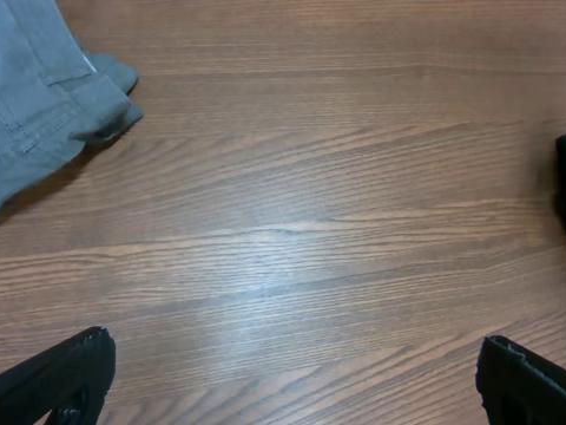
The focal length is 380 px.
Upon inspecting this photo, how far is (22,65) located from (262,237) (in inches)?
11.32

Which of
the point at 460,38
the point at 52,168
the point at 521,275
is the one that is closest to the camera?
the point at 52,168

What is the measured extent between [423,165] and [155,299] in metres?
0.379

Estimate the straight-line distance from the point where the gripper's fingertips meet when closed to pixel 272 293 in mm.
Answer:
342

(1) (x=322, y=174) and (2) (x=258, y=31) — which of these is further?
(2) (x=258, y=31)

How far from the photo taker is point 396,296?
457 millimetres

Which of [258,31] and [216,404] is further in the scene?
[258,31]

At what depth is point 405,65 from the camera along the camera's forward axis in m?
0.566

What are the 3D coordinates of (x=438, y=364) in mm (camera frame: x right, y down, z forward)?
(183, 178, 441)

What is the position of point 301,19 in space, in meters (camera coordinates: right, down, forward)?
(0.027, -0.281, 0.555)

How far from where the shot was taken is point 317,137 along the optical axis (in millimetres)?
502

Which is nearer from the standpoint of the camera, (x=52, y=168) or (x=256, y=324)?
(x=52, y=168)

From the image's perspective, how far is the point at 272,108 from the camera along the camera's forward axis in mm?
503

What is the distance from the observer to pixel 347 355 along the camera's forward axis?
42.6cm

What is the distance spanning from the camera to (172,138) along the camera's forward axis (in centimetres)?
46.5

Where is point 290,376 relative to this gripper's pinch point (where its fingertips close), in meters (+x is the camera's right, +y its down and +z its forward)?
(0.006, 0.141, 0.314)

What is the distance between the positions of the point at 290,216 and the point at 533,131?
0.416m

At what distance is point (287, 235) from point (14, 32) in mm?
337

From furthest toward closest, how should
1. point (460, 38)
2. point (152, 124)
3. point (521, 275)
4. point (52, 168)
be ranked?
point (460, 38) > point (521, 275) > point (152, 124) > point (52, 168)

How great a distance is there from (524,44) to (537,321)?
18.06 inches

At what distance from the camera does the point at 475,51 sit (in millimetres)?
601

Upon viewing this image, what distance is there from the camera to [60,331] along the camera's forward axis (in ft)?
1.260

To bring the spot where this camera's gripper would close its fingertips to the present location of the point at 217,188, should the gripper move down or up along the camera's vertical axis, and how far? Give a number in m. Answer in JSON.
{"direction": "up", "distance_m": 0.062}

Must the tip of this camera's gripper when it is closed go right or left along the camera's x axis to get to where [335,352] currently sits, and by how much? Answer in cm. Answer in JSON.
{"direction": "right", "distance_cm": 5.6}

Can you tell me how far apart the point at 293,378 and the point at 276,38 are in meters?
0.441

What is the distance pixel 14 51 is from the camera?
36.5 cm

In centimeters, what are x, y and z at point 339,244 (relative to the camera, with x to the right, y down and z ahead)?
(6.8, 3.9, 46.3)
